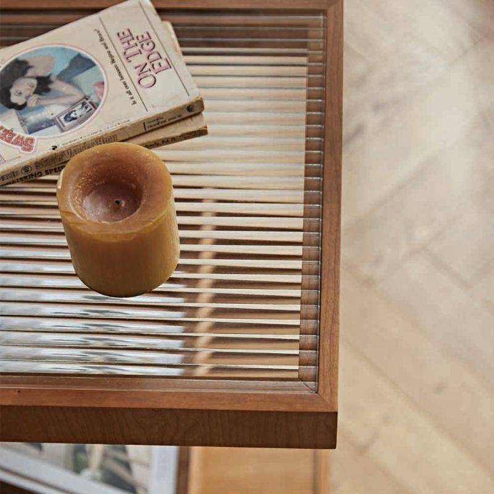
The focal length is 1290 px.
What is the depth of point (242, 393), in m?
0.856
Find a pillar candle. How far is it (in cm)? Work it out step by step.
Pixel: (120, 219)
Endpoints: (105, 144), (133, 296)
Size in pixels = √((133 - 105)² + (296 - 144)²) = 155 px
Actual size ≈ 10.3 cm
Depth = focal length · actual size / size in pixels = 1290 · 10.3 / 155 = 85.7 cm
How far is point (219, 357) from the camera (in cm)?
87.4
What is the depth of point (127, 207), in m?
0.856
